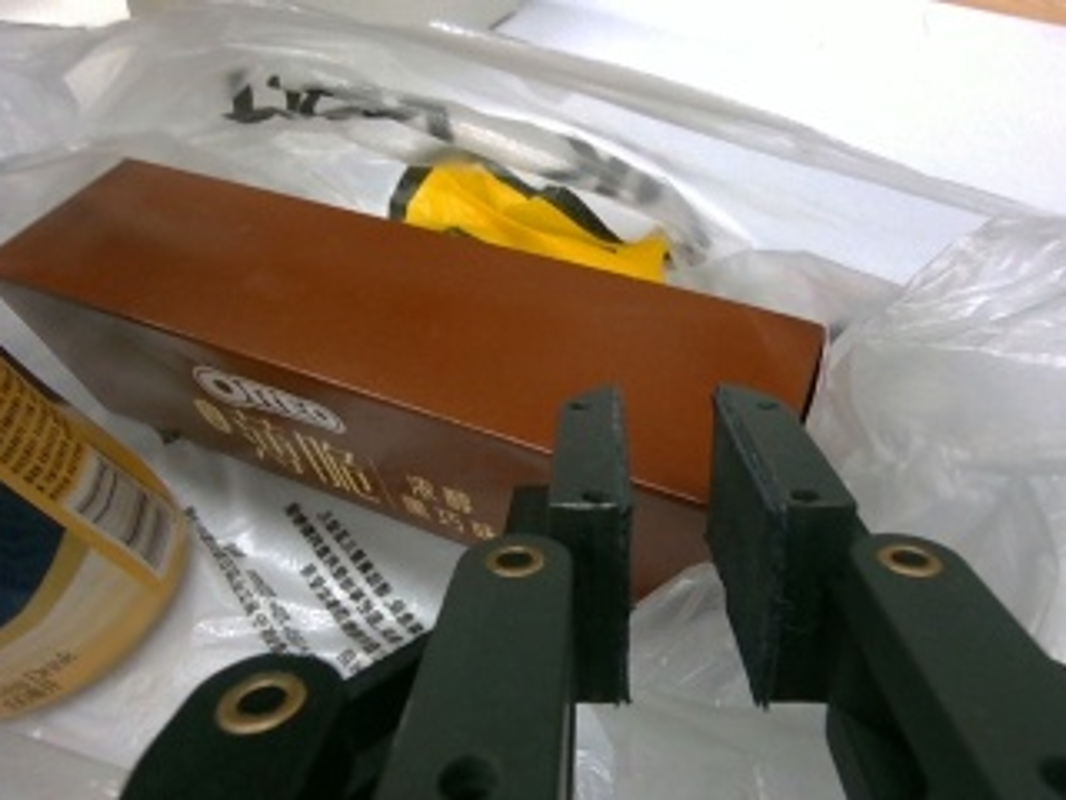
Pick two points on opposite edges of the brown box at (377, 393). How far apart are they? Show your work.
Physical size ~ 6.4 cm
Edge pixels: (351, 499), (418, 231)
Apparent size = sqrt((418 - 351)**2 + (499 - 231)**2) = 276 px
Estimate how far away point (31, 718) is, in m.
0.146
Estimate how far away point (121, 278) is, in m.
0.155
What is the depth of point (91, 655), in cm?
14.5
